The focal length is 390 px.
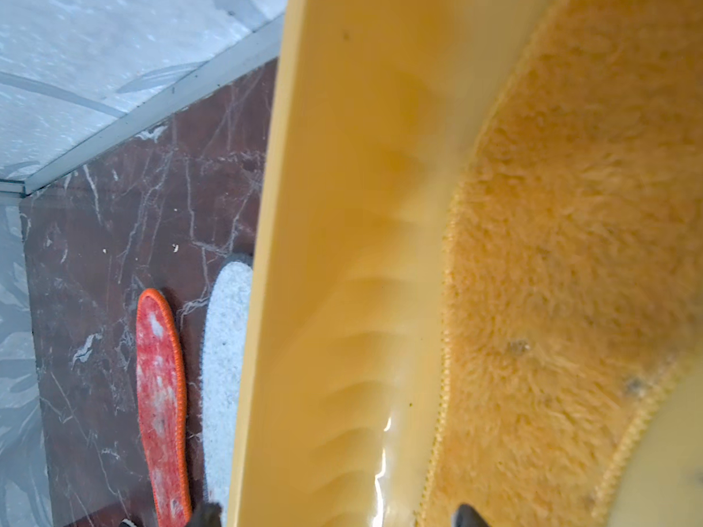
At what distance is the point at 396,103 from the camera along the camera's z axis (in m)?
0.134

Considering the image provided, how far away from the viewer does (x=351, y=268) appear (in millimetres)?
141

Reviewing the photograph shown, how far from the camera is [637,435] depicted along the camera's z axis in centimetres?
11.4

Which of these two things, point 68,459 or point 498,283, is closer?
point 498,283

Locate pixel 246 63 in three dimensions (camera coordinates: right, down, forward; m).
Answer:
(-0.063, -0.109, 0.238)

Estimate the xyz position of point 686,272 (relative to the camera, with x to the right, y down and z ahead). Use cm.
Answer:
(8.7, 0.3, 10.6)

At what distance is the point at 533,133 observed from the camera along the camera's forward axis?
13.0cm

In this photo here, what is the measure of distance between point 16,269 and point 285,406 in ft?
2.325

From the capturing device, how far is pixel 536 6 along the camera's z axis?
132 mm

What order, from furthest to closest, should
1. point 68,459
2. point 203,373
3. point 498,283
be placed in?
point 68,459 → point 203,373 → point 498,283

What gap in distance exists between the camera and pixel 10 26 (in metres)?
0.242

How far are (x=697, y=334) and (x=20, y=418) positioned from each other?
84.1 centimetres

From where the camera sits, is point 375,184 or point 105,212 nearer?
point 375,184

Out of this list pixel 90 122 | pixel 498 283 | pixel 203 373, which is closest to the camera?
pixel 498 283

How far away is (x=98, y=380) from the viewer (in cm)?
40.4

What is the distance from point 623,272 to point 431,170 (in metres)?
0.068

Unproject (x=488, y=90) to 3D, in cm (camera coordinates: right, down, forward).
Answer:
(4.6, -5.4, 14.0)

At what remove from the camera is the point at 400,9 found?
124 millimetres

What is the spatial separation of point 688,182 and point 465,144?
0.063m

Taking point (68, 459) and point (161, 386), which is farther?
point (68, 459)

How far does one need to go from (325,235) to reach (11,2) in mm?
244

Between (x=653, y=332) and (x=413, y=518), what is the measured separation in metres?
0.115

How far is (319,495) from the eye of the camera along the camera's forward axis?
0.161 meters
